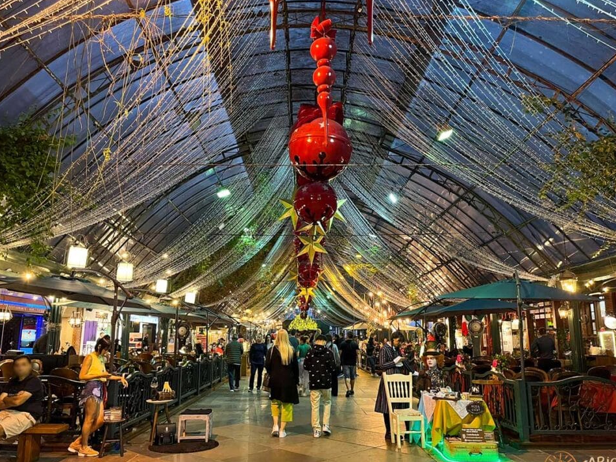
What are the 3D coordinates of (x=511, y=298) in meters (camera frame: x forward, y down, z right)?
(7.15, 1.00, 2.98)

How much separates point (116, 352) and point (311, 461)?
9.73m

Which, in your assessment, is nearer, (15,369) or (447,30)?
(15,369)

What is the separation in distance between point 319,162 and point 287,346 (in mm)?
4190

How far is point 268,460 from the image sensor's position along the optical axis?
5383mm

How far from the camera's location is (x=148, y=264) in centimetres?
1261

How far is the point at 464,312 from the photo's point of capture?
1094cm

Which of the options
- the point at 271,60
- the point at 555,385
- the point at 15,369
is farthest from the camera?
the point at 271,60

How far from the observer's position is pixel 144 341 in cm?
1904

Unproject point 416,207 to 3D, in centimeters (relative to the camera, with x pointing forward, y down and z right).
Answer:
(1769, -86, 393)

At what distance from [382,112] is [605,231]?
16.1 ft

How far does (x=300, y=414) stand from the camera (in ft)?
28.3

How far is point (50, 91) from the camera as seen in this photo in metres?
8.00

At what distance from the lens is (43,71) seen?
294 inches

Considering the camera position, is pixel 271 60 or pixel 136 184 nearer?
pixel 136 184

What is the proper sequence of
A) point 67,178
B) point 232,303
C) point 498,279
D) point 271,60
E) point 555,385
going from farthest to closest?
1. point 232,303
2. point 498,279
3. point 271,60
4. point 67,178
5. point 555,385

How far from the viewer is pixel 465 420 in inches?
225

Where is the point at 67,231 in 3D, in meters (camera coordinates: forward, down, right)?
(8.28, 0.01, -4.10)

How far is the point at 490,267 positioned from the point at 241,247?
7907mm

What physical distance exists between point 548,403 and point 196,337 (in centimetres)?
2273

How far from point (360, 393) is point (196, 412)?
6.91 meters

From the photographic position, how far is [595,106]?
811 centimetres
